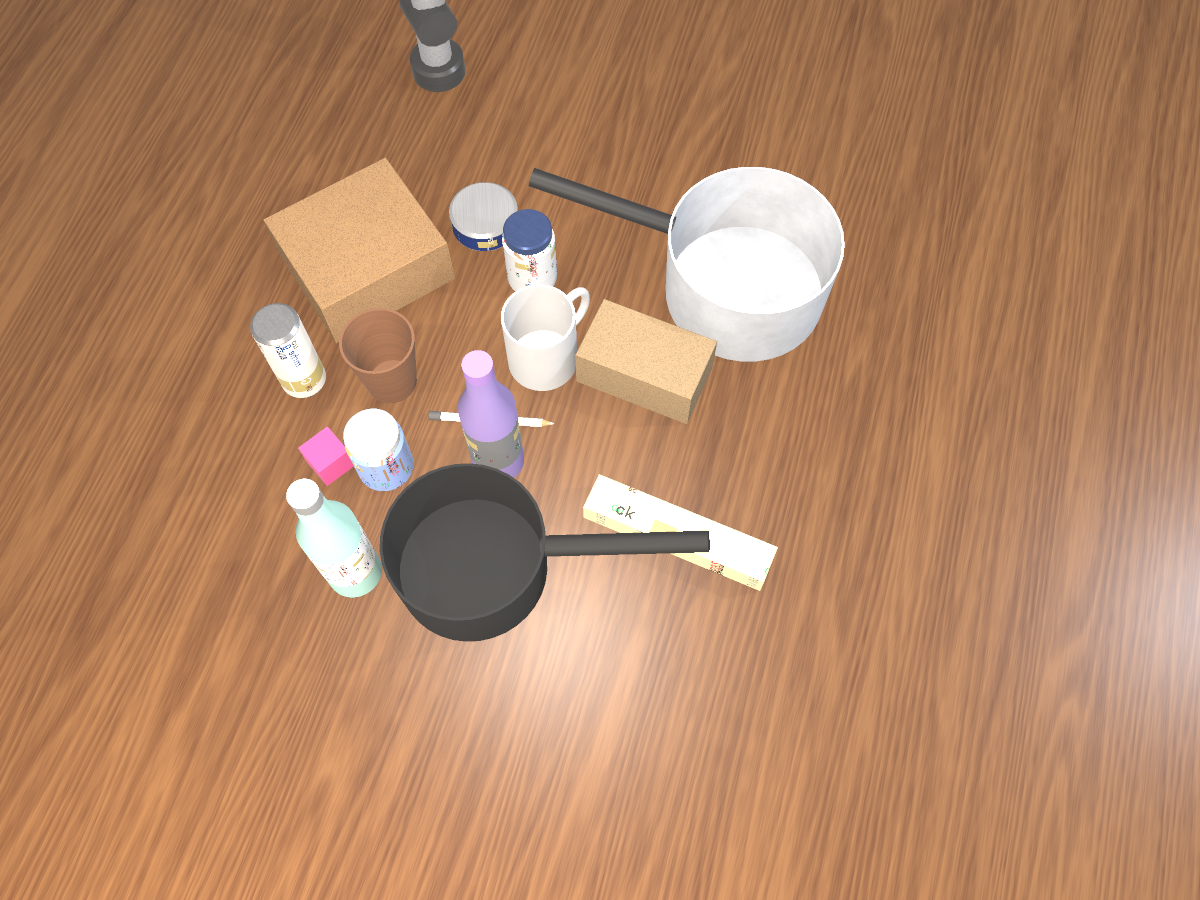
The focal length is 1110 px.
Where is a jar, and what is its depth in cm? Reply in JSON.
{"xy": [378, 449], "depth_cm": 117.9}
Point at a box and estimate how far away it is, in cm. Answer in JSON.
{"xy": [361, 246], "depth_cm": 130.2}
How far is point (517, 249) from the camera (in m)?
1.274
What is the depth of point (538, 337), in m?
1.338
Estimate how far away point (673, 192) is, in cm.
142.8
